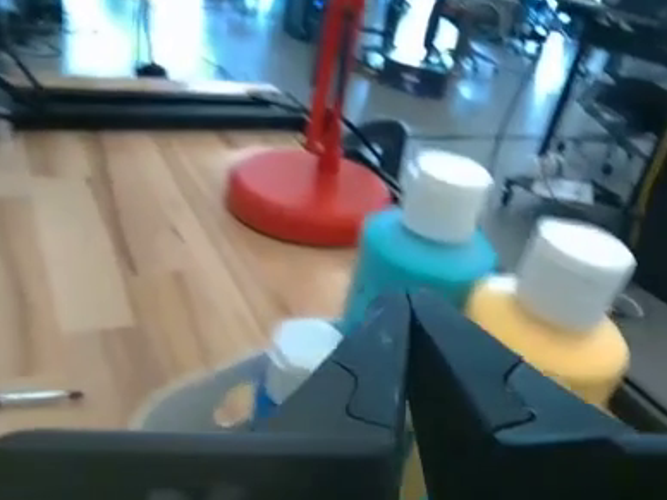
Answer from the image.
### Which is further off, point (x=549, y=76) or point (x=74, y=244)? Reply in plain English.
Probably point (x=549, y=76).

### From this vantage point, how far off is point (x=516, y=138), in meters? Reply in plain English.
Roughly 3.869 m from the viewpoint.

### What's the camera depth reading for point (x=490, y=78), in meters? Reply in plain English.
It's about 5.075 m away.

